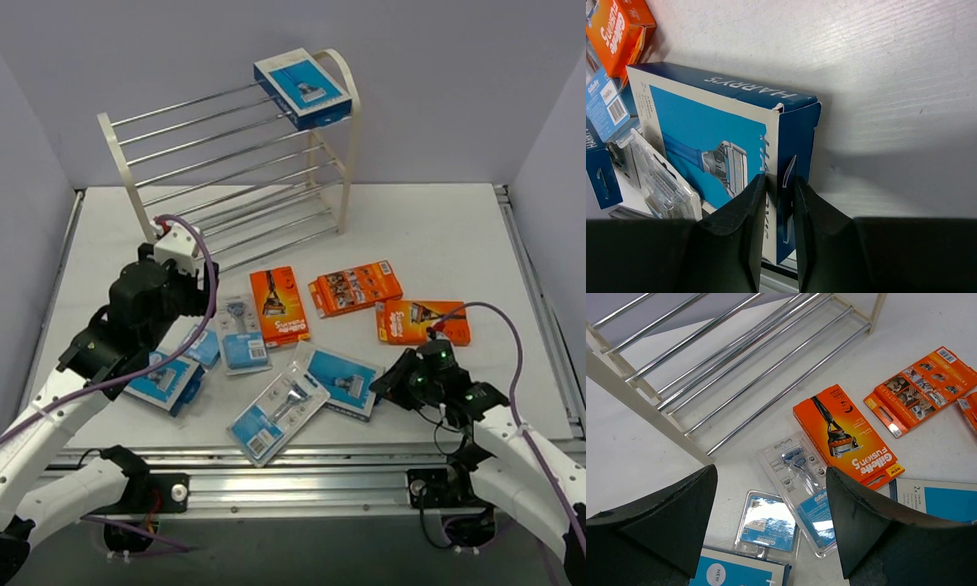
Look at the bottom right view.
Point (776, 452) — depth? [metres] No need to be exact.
About 0.42 m.

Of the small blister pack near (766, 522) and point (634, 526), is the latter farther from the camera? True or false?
False

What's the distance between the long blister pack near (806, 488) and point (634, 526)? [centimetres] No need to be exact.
Best guess: 34 cm.

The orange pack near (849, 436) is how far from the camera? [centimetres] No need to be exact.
The camera is 41 cm from the orange pack near (849, 436).

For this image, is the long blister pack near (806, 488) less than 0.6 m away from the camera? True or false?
True

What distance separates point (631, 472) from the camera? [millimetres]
Roughly 443 mm from the viewpoint.

